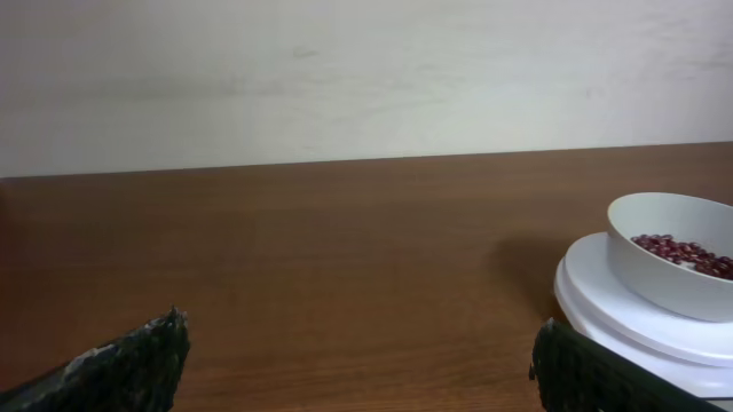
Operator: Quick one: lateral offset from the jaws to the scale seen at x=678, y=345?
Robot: right by 8.3 inches
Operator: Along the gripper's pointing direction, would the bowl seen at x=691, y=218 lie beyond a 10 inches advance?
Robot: no
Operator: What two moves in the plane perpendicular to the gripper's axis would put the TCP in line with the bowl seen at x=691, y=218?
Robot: right by 11.0 inches, down by 3.0 inches
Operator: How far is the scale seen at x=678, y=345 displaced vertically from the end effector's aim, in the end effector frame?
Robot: down by 4.8 inches
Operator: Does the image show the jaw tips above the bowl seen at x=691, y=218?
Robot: no
